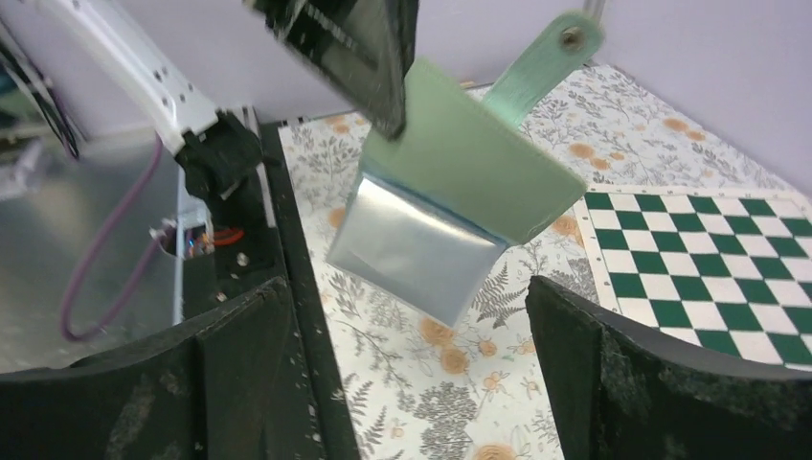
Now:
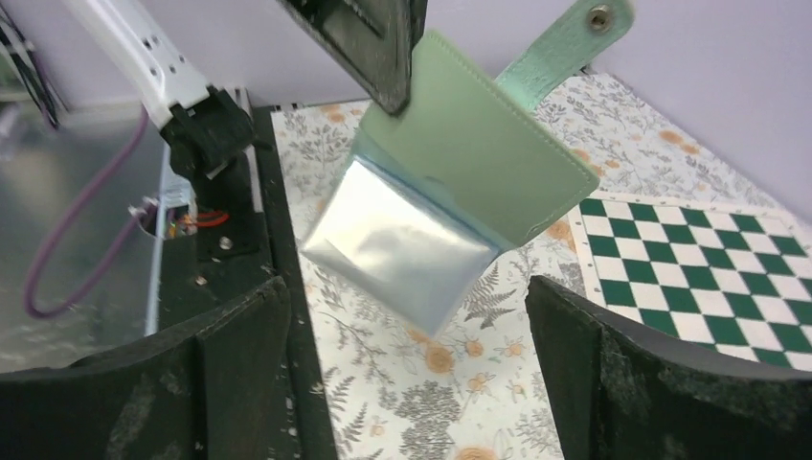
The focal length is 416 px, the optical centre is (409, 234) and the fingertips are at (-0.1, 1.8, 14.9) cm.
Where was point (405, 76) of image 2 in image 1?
[399, 102]
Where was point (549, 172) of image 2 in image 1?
[538, 183]
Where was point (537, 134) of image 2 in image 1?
[524, 149]
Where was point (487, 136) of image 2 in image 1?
[478, 153]
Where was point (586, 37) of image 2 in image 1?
[561, 56]
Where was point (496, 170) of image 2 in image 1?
[489, 183]
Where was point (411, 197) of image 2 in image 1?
[420, 206]
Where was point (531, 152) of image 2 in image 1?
[521, 165]
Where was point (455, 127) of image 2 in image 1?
[447, 146]
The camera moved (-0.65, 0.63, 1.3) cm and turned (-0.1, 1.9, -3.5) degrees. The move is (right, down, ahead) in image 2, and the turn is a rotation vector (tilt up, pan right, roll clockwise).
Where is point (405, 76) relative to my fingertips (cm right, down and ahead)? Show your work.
Match in image 1: (399, 102)
Lens distortion: small
Corrected for the turn = (399, 102) rotated by (0.1, -1.9, 3.5) degrees = (393, 100)
Shift in y = 100 - 76 = 24 px
Pixels from centre = 100 - 234 = -134 px
Depth = (focal length × move down - pixels from centre × move ahead) / shift = (416 × 0.63 - (-134) × 1.3) / 24 = (262.08 - (-174.2)) / 24 = 436.28 / 24 = 18.2 cm
Right of the camera = (x - centre x) × depth / focal length = (405 - 409) × 18.2 / 416 = -0.2 cm
Down from the camera = (y - centre y) × depth / focal length = (76 - 234) × 18.2 / 416 = -6.9 cm
Offset = (right, down, depth) - fingertips = (-0.2, -6.9, 18.2) - (-0.1, 1.8, 14.9) = (-0.1, -8.7, 3.3) cm
Between the fingers? no
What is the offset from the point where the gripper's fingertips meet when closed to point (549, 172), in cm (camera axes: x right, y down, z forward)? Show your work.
Match in image 1: (538, 183)
Lens distortion: small
Corrected for the turn = (538, 183) rotated by (0.1, -1.9, 3.5) degrees = (526, 190)
Shift in x = 526 - 549 = -23 px
Pixels from centre = 526 - 409 = 117 px
Depth = (focal length × move right - pixels from centre × move ahead) / shift = (416 × (-0.65) - 117 × 1.3) / (-23) = (-270.4 - 152.1) / (-23) = -422.5 / (-23) = 18.4 cm
Right of the camera = (x - centre x) × depth / focal length = (549 - 409) × 18.4 / 416 = 6.2 cm
Down from the camera = (y - centre y) × depth / focal length = (172 - 234) × 18.4 / 416 = -2.7 cm
Offset = (right, down, depth) - fingertips = (6.2, -2.7, 18.4) - (-0.1, 1.8, 14.9) = (6.3, -4.5, 3.5) cm
Between the fingers? no
